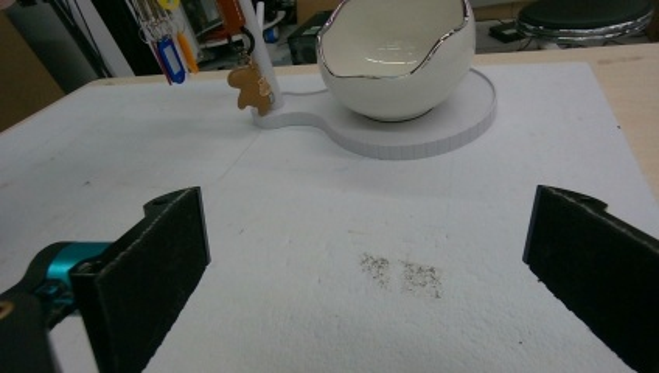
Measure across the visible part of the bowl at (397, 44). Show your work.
True span ≈ 12.3 cm
Edge pixels: (317, 60), (470, 60)
Span in the image = 470 - 317 = 153 px
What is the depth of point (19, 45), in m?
1.643
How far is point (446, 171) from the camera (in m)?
0.266
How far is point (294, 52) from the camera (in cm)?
166.1
